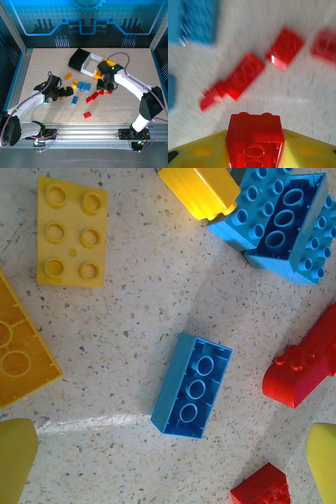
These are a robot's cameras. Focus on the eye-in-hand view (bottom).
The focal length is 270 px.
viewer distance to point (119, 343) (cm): 16.9
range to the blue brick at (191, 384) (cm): 17.2
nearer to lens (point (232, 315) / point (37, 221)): point (37, 221)
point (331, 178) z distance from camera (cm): 22.8
